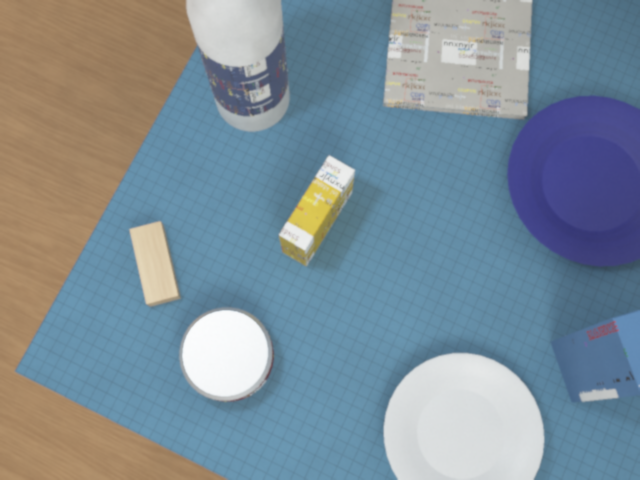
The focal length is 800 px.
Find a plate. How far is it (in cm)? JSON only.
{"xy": [580, 179], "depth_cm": 80.2}
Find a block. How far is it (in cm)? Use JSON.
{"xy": [155, 264], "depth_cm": 76.9}
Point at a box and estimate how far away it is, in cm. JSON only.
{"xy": [317, 210], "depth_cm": 72.2}
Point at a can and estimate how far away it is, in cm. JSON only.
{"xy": [226, 354], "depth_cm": 73.1}
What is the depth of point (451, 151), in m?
0.813
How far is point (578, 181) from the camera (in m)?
0.801
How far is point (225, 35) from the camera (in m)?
0.628
